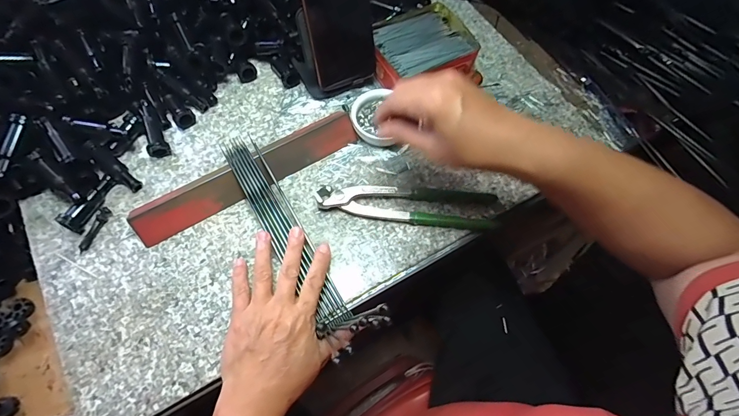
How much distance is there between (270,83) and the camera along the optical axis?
0.50m

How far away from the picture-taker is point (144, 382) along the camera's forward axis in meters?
0.33

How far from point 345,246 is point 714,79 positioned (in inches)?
20.36

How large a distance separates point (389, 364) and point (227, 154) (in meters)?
0.83

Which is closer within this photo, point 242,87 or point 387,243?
point 387,243

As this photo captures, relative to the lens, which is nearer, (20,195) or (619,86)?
(20,195)

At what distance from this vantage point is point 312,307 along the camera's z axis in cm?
34.8

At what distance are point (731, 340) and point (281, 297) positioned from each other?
0.33m

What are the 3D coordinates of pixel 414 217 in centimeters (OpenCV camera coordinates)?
(4.9, 1.1, 41.1)

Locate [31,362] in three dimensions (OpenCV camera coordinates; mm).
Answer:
(-330, 151, 358)

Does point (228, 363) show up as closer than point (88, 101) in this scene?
Yes

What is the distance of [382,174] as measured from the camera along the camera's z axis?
444 mm

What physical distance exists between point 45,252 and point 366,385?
0.84 meters

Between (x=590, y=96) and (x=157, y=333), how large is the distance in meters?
0.62

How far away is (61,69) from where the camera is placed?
416 millimetres

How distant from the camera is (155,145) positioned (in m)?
0.42

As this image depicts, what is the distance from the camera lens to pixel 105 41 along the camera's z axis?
1.477 ft

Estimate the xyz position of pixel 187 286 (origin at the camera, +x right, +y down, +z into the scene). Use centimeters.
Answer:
(-18.3, 7.9, 37.3)

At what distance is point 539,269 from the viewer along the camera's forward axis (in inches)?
37.37

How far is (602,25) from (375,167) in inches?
15.85

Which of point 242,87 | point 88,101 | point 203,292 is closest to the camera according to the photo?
point 203,292

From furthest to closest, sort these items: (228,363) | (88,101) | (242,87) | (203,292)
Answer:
1. (242,87)
2. (88,101)
3. (203,292)
4. (228,363)

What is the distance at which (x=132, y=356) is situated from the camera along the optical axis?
34.3cm
